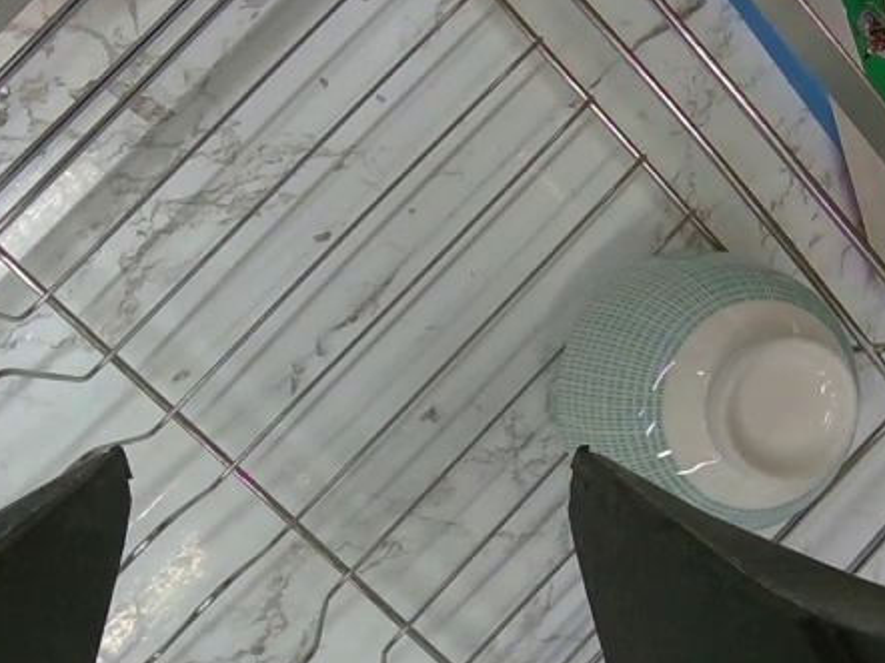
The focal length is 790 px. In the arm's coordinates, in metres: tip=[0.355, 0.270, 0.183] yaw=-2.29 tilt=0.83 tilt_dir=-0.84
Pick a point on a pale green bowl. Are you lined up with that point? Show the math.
Pale green bowl: at (711, 395)
Where the gripper would land if lowered straight down: (294, 401)
Offset right in the picture ≈ 0.130 m
Offset up in the picture ≈ 0.006 m
Picture right, in the arm's axes = (cos(yaw), sin(yaw)) = (cos(-2.29), sin(-2.29)) = (-0.659, -0.752)
Picture up, in the arm's axes = (-sin(yaw), cos(yaw)) = (0.752, -0.659)
Move = offset right × picture right + offset up × picture up = 0.130 × (-0.659, -0.752) + 0.006 × (0.752, -0.659) = (-0.081, -0.102) m
New position = tip + move = (0.355, 0.270) + (-0.081, -0.102) = (0.274, 0.168) m
Length of the move = √((-0.081)² + (-0.102)²) = 0.130 m
Lined up (within 0.02 m)? 0.130 ≥ 0.02, so no
